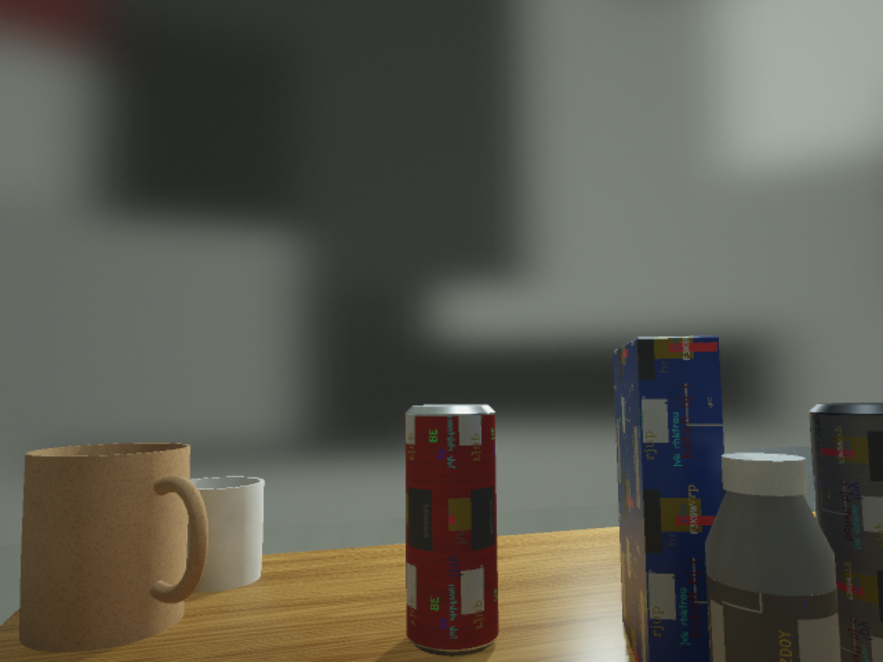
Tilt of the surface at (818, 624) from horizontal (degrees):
90
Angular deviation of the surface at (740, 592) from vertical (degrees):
1
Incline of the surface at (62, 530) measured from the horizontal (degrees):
90
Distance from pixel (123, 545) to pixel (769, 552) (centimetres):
33.5
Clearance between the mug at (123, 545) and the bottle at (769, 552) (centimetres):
26.6
